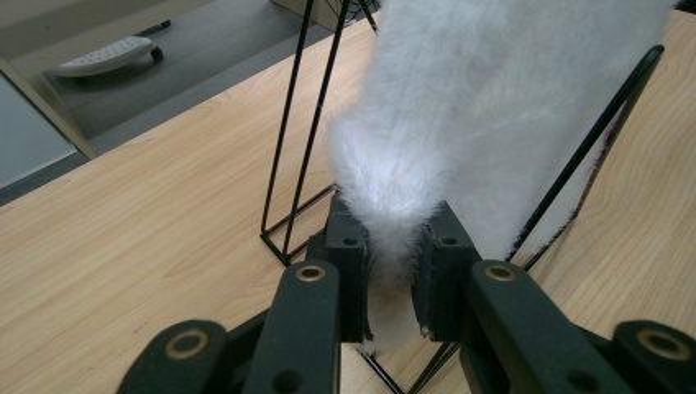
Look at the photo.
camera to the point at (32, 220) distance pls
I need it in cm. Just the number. 31.6
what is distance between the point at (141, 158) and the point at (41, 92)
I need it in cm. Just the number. 111.1
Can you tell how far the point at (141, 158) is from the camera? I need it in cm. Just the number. 35.4
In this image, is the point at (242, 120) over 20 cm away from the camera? yes
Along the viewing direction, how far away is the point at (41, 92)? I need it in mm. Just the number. 1114
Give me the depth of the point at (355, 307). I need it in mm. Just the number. 76
